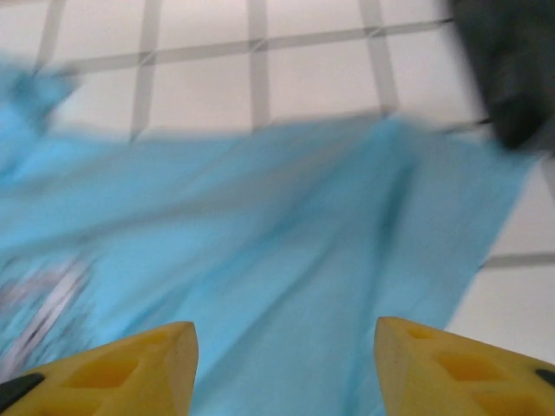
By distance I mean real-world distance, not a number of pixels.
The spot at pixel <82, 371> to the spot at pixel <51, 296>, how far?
About 20.8 centimeters.
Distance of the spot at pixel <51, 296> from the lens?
About 23.6 centimeters.
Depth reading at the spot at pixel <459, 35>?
About 26.1 centimeters.
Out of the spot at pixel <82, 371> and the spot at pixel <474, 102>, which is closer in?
The spot at pixel <82, 371>.
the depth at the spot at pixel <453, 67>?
About 26.7 centimeters.
